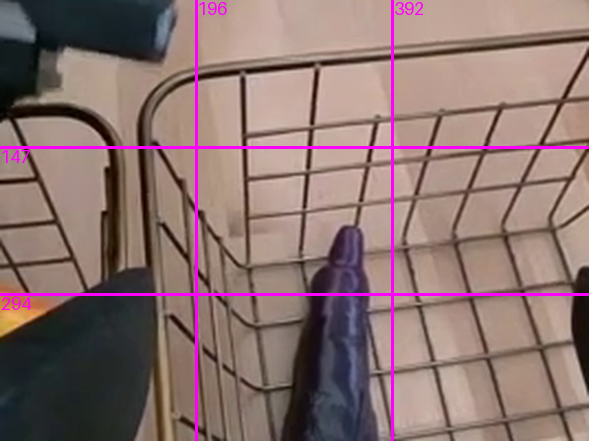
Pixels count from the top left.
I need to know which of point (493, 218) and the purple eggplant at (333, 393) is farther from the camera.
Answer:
point (493, 218)
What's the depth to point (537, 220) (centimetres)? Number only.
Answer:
35.5
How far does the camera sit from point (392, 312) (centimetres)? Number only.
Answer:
33.2
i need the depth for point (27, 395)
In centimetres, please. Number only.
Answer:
6.7
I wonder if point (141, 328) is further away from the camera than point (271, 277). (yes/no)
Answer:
No.
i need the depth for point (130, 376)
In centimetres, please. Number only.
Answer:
9.1
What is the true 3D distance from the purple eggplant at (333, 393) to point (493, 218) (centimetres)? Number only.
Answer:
13.4
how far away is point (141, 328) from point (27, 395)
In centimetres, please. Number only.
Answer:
2.7
